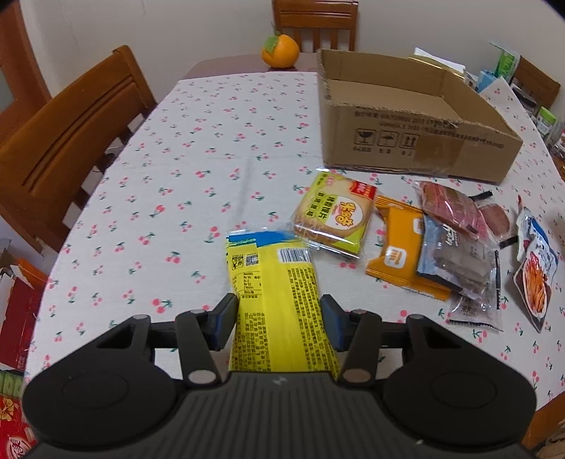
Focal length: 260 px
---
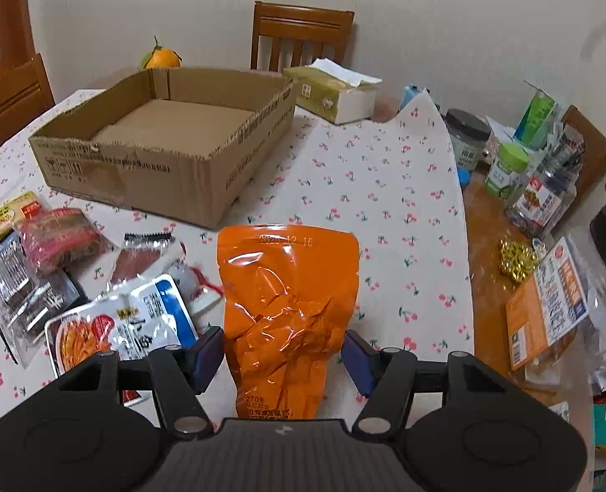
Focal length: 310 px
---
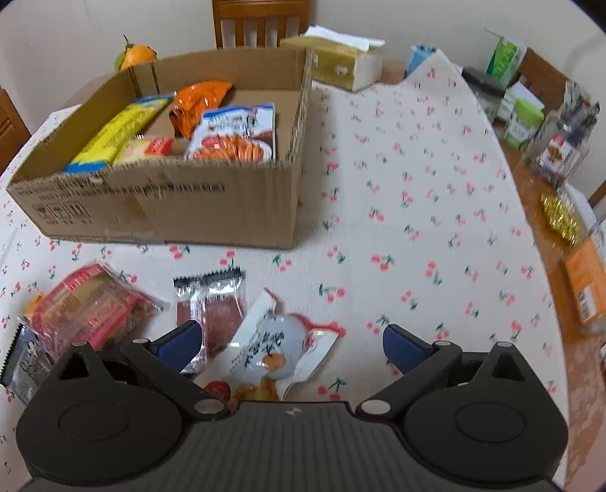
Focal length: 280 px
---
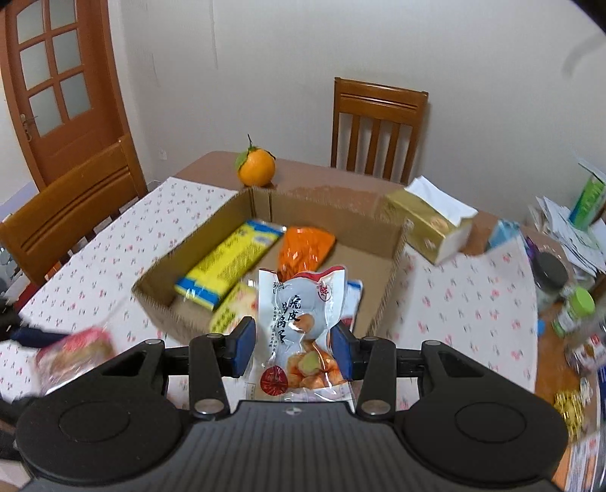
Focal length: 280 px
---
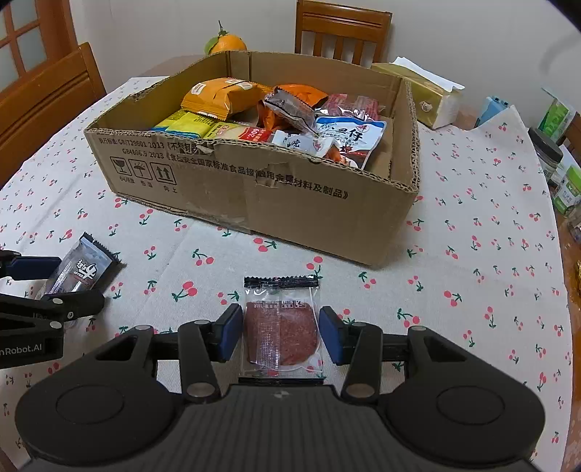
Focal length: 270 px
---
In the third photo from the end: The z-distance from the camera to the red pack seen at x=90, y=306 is 5.5 in.
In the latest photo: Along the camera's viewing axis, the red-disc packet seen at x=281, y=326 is 5.6 in out.
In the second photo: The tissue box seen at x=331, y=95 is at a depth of 16.6 in.
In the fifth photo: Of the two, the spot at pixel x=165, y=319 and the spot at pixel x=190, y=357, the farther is the spot at pixel x=165, y=319.
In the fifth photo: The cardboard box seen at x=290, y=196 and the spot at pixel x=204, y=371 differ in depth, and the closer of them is the spot at pixel x=204, y=371.
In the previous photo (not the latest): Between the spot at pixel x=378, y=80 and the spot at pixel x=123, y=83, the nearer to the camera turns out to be the spot at pixel x=378, y=80.
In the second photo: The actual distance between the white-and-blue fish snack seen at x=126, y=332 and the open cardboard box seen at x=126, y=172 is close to 5.7 in.
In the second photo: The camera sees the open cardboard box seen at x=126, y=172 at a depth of 9.5 in.
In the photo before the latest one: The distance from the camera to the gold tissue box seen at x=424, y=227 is 15.4 in.
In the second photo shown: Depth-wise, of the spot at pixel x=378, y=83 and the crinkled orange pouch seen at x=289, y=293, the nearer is the crinkled orange pouch seen at x=289, y=293.
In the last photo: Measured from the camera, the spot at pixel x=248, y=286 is 6.7 in away.
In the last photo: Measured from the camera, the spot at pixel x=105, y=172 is 7.9 in away.
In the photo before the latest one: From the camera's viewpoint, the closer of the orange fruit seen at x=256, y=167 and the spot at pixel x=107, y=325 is the spot at pixel x=107, y=325.
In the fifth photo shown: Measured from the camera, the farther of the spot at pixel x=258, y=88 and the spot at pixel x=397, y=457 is the spot at pixel x=258, y=88.
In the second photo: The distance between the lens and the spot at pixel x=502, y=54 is 34.5 in.
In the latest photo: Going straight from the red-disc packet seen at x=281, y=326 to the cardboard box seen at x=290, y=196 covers 2.9 in.
